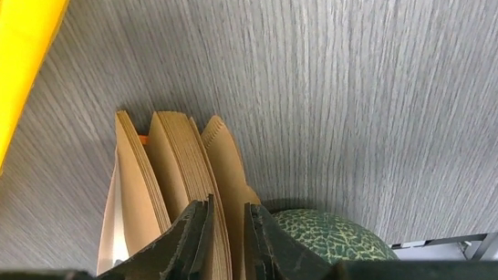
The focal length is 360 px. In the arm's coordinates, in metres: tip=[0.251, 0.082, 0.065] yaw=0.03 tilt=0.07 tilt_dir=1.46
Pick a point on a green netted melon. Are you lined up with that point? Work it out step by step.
Green netted melon: pixel (331, 235)
Where the gripper would land: (228, 180)
Error right in the picture ~ 0.055 m
Error up in the picture ~ -0.042 m
Picture right, in the arm's axes = (cos(yaw), sin(yaw)) = (cos(0.03), sin(0.03)) = (1.000, 0.030)
Picture up, in the arm's axes = (-sin(yaw), cos(yaw)) = (-0.030, 1.000)
Move = error right * picture right + error up * picture up = 0.055 * (1.000, 0.030) + (-0.042) * (-0.030, 1.000) = (0.056, -0.040) m
New position = tip + move = (0.251, 0.082) + (0.056, -0.040) = (0.307, 0.042) m
Distance to move = sqrt(0.056**2 + (-0.040)**2) = 0.069 m
Lined up (within 0.02 m)? 0.069 >= 0.02, so no
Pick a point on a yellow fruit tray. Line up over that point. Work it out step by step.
Yellow fruit tray: pixel (5, 34)
Where the gripper would land: (228, 180)
Error right in the picture ~ -0.053 m
Error up in the picture ~ 0.080 m
Picture right, in the arm's axes = (cos(yaw), sin(yaw)) = (cos(0.03), sin(0.03)) = (1.000, 0.030)
Picture up, in the arm's axes = (-sin(yaw), cos(yaw)) = (-0.030, 1.000)
Move = error right * picture right + error up * picture up = -0.053 * (1.000, 0.030) + 0.080 * (-0.030, 1.000) = (-0.055, 0.078) m
New position = tip + move = (0.251, 0.082) + (-0.055, 0.078) = (0.196, 0.160) m
Distance to move = sqrt((-0.055)**2 + 0.078**2) = 0.095 m
Lined up already (within 0.02 m)? 0.095 >= 0.02, so no
